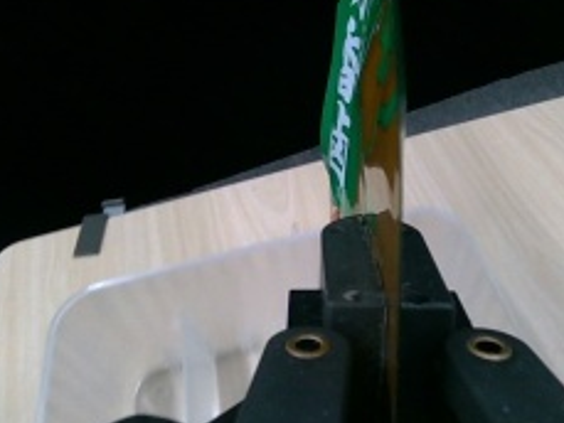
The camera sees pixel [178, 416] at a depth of 35 cm.
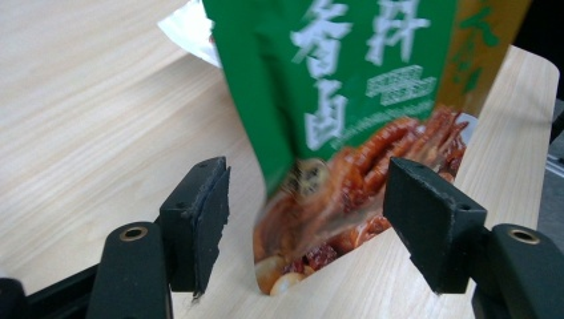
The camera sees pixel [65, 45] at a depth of 28 cm.
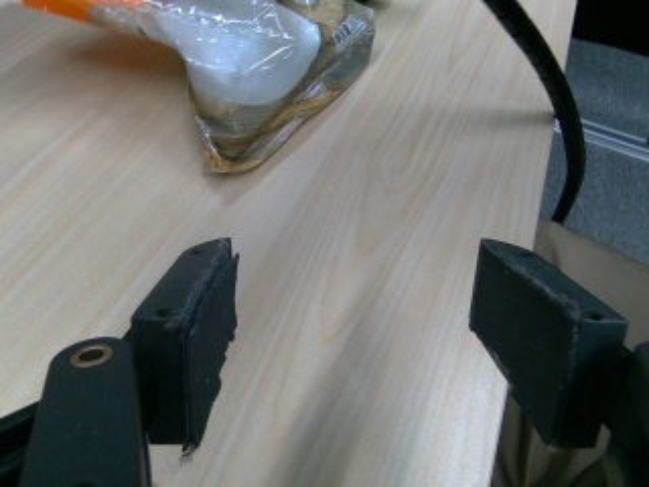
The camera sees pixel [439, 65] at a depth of 27 cm.
